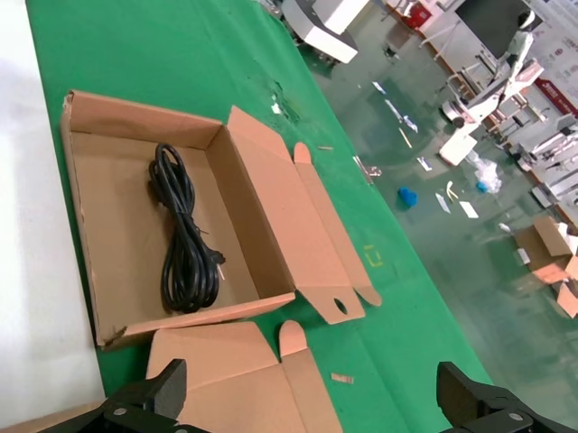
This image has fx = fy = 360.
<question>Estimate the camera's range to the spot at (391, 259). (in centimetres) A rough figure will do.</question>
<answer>The estimated depth of the spot at (391, 259) from the camera is 64 cm.</answer>
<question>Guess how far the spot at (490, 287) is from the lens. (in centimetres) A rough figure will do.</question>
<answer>The range from the camera to the spot at (490, 287) is 287 cm.</answer>
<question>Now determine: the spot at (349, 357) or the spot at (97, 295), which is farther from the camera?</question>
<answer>Comparing the spot at (349, 357) with the spot at (97, 295), the object at greater depth is the spot at (349, 357).</answer>
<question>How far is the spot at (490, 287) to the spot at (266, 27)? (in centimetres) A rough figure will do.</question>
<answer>The spot at (490, 287) and the spot at (266, 27) sit about 281 cm from each other.</answer>
